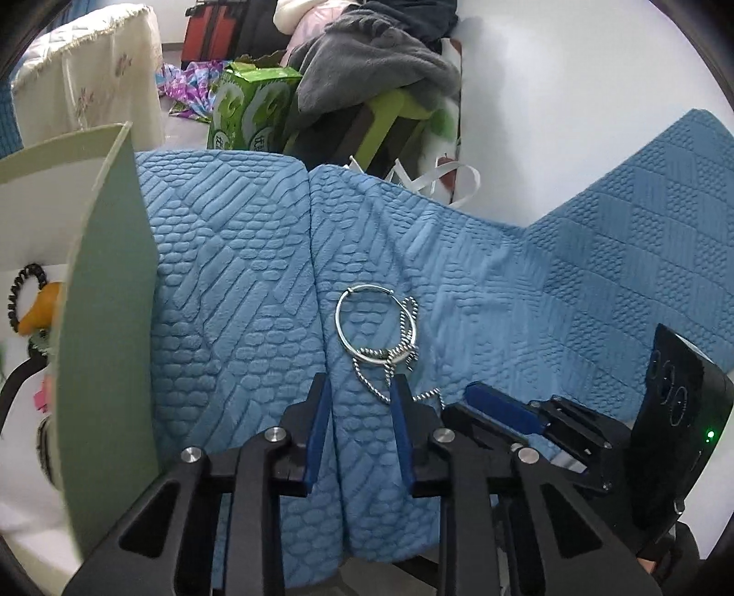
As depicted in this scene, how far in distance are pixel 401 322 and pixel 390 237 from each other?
0.086 meters

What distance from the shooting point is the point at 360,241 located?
23.9cm

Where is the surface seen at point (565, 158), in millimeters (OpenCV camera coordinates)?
(402, -296, 391)

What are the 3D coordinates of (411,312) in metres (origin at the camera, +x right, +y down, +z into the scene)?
(0.041, 0.004, 0.233)

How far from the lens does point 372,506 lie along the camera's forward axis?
0.151 meters

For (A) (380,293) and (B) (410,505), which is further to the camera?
(A) (380,293)

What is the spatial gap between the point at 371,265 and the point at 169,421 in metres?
0.188

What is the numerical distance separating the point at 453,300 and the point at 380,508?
0.198 metres

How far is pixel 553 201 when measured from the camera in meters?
0.436

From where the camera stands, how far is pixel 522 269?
0.390m

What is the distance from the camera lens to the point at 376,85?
1.359 feet

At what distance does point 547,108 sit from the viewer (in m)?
0.397

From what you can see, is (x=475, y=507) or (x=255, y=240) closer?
(x=475, y=507)

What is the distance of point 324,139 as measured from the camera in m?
0.660

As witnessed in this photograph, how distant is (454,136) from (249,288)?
0.715 metres

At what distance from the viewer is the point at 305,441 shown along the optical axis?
0.078 meters

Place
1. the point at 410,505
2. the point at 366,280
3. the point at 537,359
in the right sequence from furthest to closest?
the point at 537,359 → the point at 366,280 → the point at 410,505

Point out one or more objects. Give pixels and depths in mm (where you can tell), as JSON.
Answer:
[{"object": "cloth-covered table", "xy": [92, 74]}, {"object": "silver ball chain", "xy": [389, 368]}, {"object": "black hair tie", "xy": [25, 287]}, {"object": "blue cover", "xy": [505, 298], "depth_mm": 323}, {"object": "green carton", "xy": [248, 110], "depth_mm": 491}, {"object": "silver bangle", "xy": [367, 321]}]
